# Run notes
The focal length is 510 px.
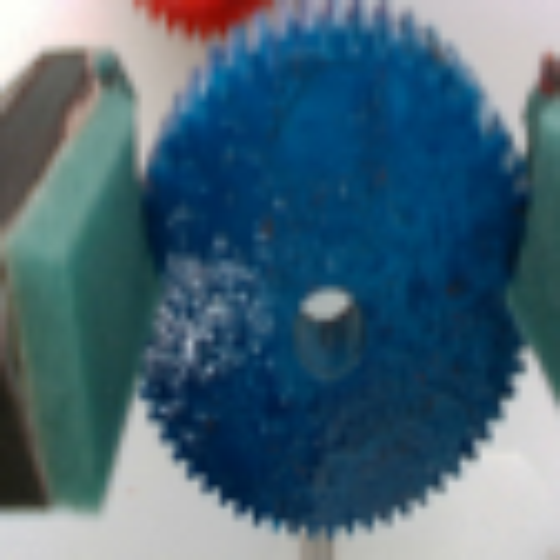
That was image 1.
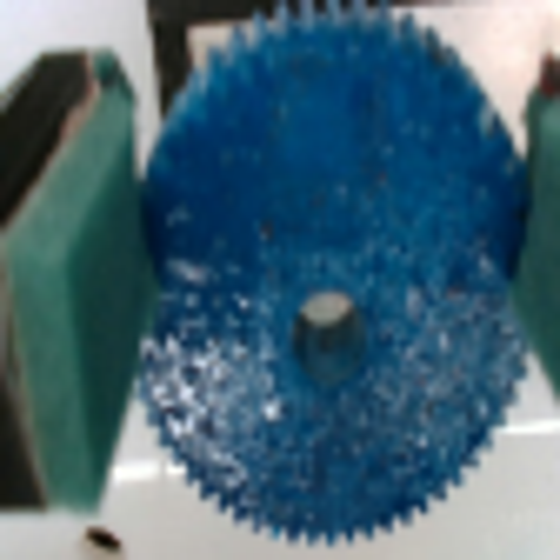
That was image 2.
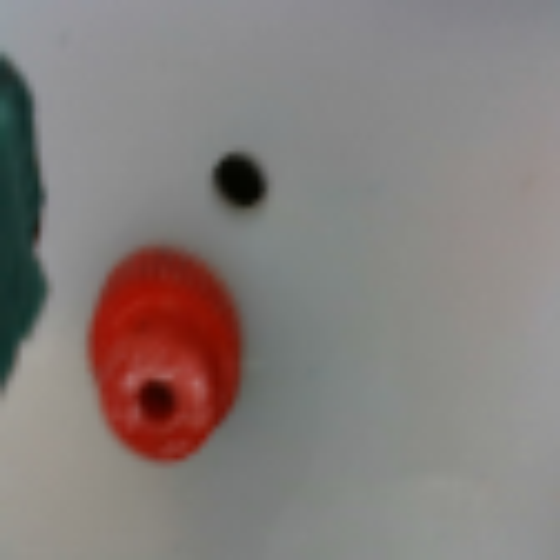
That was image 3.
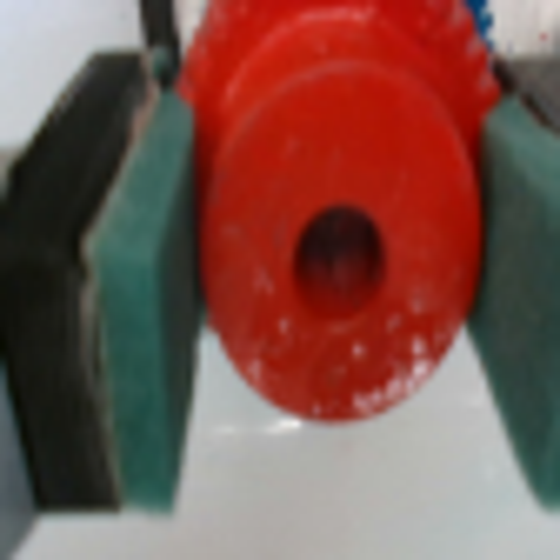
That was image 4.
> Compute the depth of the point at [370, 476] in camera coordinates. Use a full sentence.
The range from the camera to the point at [370, 476] is 320 millimetres.
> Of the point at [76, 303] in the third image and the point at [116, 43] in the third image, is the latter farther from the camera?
no
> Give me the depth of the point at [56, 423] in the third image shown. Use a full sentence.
The camera's distance to the point at [56, 423] in the third image shown comes out to 348 millimetres.
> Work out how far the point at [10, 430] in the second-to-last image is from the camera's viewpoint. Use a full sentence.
Along the camera's viewing axis, the point at [10, 430] in the second-to-last image is 349 millimetres out.
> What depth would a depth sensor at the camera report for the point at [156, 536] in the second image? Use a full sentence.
The camera sees the point at [156, 536] in the second image at a depth of 302 millimetres.
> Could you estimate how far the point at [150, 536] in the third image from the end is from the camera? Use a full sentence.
Relative to the camera, the point at [150, 536] in the third image from the end sits at a depth of 302 millimetres.
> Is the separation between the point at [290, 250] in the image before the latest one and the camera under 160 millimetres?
no
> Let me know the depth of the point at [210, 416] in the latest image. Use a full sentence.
The camera's distance to the point at [210, 416] in the latest image comes out to 308 millimetres.
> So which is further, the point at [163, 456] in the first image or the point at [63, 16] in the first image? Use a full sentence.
Depth comparison of the point at [163, 456] in the first image and the point at [63, 16] in the first image: the farther is the point at [163, 456] in the first image.
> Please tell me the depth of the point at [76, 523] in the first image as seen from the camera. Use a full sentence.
From where the picture was taken, the point at [76, 523] in the first image is about 283 millimetres away.
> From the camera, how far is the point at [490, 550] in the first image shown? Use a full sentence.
The camera sees the point at [490, 550] in the first image shown at a depth of 302 millimetres.
